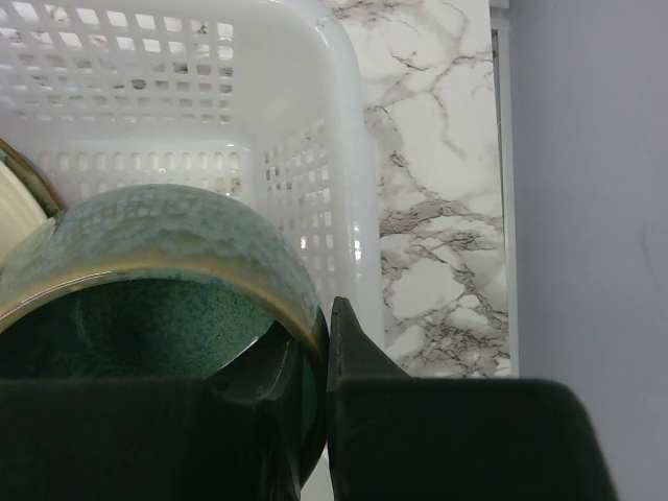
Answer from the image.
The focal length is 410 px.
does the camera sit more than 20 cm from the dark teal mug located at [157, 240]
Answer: no
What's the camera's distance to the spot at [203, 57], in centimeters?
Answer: roughly 18.9 cm
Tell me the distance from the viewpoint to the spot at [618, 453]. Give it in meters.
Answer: roughly 0.286 m
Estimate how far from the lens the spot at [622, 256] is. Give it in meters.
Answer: roughly 0.275 m
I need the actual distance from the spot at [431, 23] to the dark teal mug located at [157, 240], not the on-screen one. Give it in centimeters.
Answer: roughly 28.7 cm
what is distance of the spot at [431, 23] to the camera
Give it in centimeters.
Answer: roughly 30.0 cm
